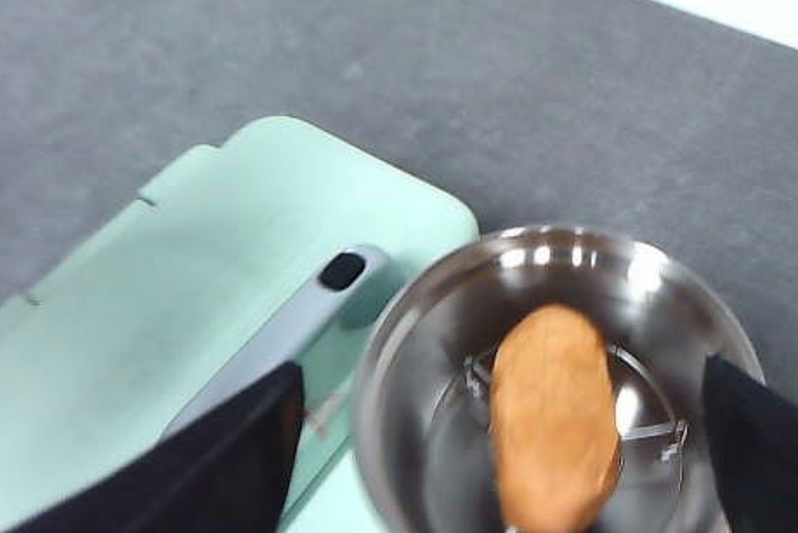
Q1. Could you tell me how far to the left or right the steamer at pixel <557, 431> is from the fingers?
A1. 2.0 cm to the right

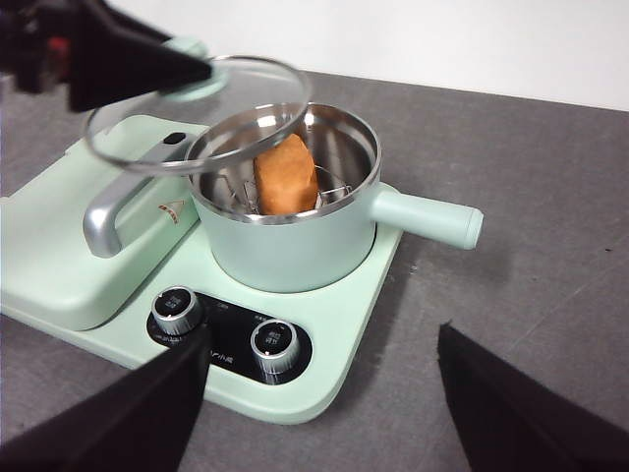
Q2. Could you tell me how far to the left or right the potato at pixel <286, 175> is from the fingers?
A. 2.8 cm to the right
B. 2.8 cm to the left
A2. B.

